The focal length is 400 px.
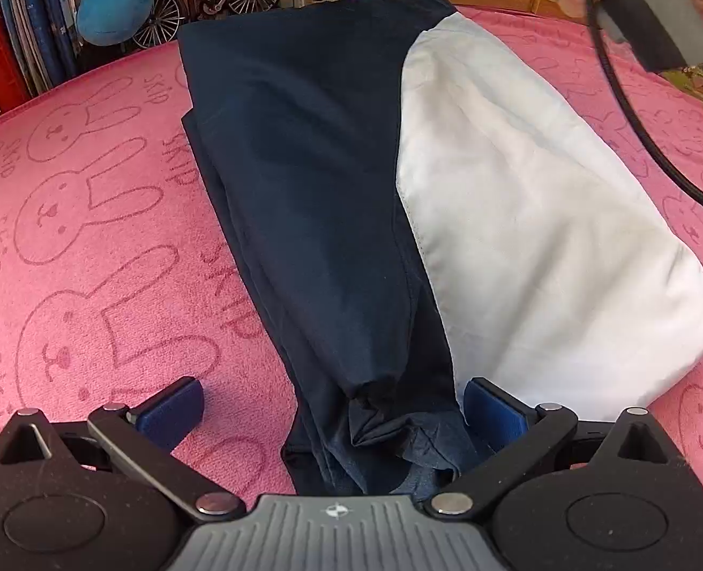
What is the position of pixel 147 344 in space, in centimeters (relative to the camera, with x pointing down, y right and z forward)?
(2.5, -8.7, 15.4)

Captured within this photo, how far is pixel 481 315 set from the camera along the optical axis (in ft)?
0.47

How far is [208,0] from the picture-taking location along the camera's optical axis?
30.0 cm

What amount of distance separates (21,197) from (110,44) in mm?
164

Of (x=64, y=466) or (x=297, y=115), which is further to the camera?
(x=297, y=115)

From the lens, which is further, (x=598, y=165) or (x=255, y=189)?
(x=598, y=165)

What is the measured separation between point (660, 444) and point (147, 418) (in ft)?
0.43

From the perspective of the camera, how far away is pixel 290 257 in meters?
0.12

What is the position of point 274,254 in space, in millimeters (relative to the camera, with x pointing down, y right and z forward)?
(-10, -24, 125)

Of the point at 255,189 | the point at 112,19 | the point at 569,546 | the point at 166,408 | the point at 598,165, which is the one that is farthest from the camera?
the point at 112,19

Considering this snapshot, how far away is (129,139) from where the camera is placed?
22.4 centimetres

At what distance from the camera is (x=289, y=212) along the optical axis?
0.13m

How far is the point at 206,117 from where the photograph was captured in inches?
6.23

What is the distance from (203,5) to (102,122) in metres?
0.17

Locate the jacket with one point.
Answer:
(338, 200)

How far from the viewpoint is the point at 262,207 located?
13.1 cm

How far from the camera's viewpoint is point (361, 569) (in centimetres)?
4.4

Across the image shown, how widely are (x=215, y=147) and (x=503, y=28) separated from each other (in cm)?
40.7
